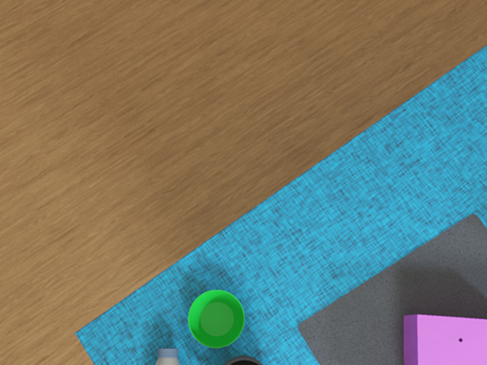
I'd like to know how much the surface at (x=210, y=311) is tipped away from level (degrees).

0

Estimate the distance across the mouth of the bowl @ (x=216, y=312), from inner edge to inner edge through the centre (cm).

8.2

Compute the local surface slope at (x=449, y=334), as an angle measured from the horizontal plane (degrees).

0

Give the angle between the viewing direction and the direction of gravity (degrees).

15

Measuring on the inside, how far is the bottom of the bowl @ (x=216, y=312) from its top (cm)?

2.8

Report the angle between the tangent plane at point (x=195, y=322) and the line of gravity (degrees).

33

